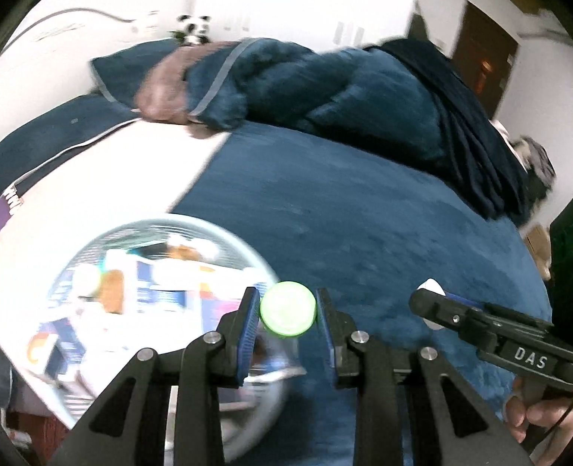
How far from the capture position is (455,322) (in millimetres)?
103

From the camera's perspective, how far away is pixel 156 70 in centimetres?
56.4

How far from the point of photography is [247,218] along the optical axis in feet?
1.217

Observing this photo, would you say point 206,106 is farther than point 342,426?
Yes

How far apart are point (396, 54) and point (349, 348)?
2.597ft

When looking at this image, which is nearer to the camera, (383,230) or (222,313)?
(222,313)

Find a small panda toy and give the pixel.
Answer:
[193, 25]

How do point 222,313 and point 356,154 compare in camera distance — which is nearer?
point 222,313

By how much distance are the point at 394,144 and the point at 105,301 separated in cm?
72.2

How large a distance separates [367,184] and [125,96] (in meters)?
0.952

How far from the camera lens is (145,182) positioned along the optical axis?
1.298 feet

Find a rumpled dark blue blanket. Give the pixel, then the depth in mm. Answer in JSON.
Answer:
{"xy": [328, 81], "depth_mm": 573}

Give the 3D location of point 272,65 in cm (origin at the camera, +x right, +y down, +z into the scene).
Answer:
(-4.6, -54.6, 60.3)

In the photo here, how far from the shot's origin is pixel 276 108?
64.2 centimetres

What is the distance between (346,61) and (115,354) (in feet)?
2.627

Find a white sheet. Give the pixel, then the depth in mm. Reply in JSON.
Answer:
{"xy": [122, 167], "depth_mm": 422}

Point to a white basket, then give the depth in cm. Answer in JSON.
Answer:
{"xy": [231, 238], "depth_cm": 23.8}

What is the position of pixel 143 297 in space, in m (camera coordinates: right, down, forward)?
(-0.116, 0.051, 0.154)

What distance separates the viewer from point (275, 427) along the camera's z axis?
16.5 centimetres

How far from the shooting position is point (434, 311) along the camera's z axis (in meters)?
0.119

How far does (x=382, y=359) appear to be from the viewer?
0.210 feet

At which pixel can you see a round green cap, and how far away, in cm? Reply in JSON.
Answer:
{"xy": [287, 309], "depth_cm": 11.0}
